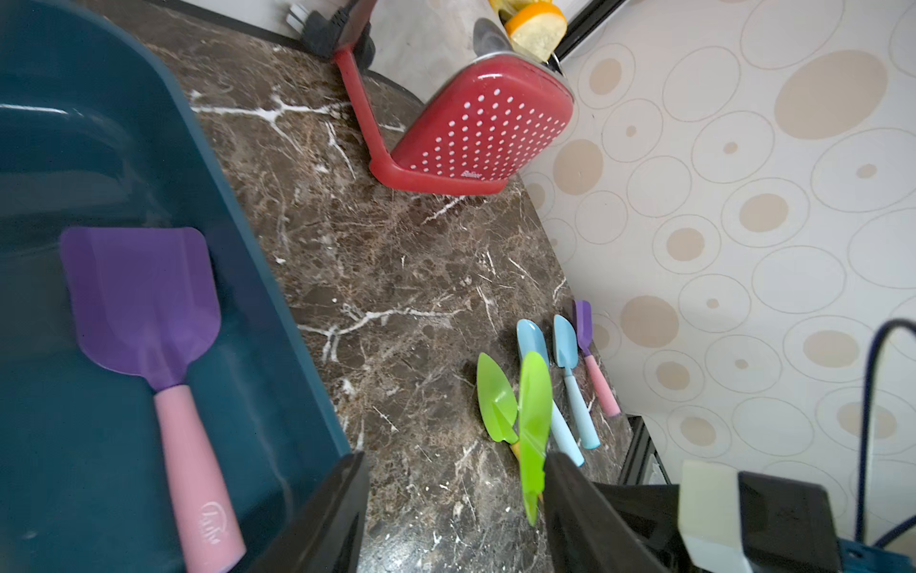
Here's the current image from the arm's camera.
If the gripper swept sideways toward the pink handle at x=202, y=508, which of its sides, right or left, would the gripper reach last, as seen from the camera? left
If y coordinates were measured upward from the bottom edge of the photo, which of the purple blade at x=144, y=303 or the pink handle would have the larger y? the purple blade
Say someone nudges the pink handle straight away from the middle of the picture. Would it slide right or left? left
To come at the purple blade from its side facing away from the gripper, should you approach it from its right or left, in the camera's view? left
